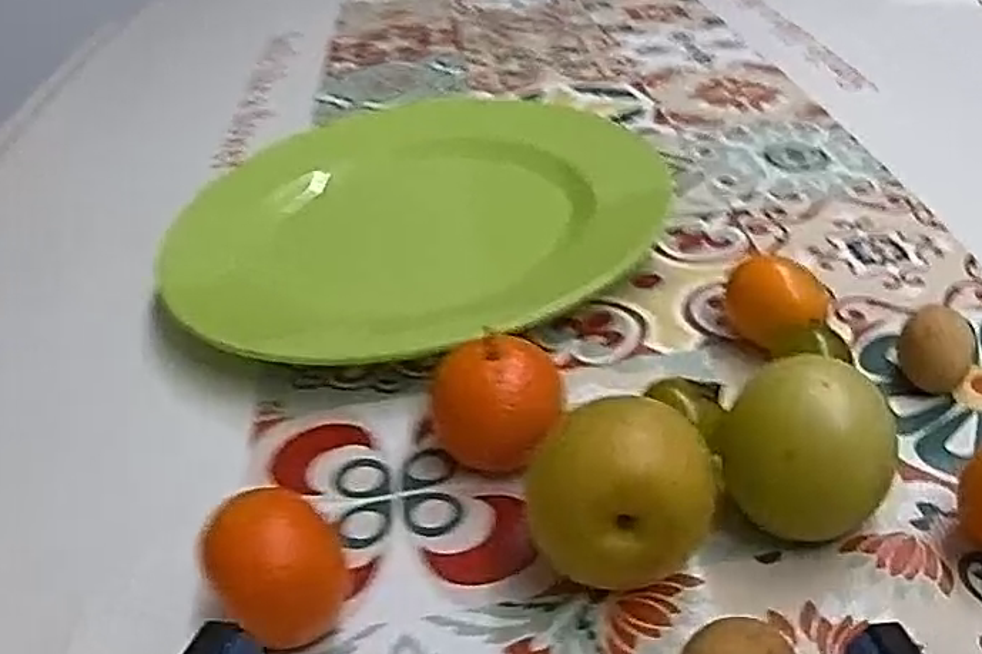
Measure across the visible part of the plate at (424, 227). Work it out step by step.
True size ≈ 22.1 cm
Opposite edges: (157, 280), (670, 178)
Size in the image = √((670 − 157)² + (280 − 178)²) = 523 px
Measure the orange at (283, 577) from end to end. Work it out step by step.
True size ≈ 4.2 cm
Opposite edges: (234, 496), (320, 637)
Size in the image = √((320 − 234)² + (637 − 496)²) = 165 px
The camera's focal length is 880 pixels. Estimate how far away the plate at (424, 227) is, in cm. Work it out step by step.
Depth = focal length × true size ÷ size in the image = 880 × 22.1 ÷ 523 = 37.2 cm
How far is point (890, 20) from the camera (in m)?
0.609
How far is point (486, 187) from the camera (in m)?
0.402
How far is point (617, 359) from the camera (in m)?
0.307
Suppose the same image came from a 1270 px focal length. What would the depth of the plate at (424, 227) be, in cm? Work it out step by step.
Depth = focal length × true size ÷ size in the image = 1270 × 22.1 ÷ 523 = 53.7 cm
